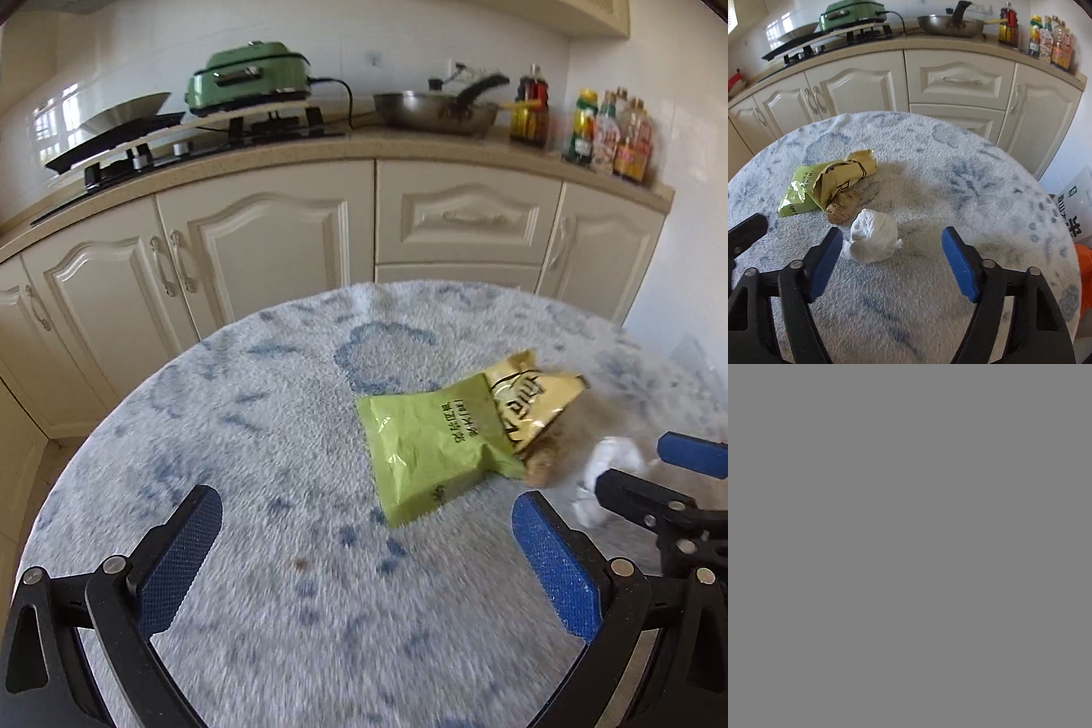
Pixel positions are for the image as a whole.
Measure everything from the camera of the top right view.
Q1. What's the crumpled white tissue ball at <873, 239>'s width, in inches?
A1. about 1.5 inches

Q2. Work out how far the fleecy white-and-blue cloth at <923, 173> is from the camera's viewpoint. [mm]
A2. about 169 millimeters

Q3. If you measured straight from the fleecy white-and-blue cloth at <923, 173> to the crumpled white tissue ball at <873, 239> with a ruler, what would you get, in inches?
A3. about 3.4 inches

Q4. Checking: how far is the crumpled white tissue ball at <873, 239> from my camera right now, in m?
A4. about 0.109 meters

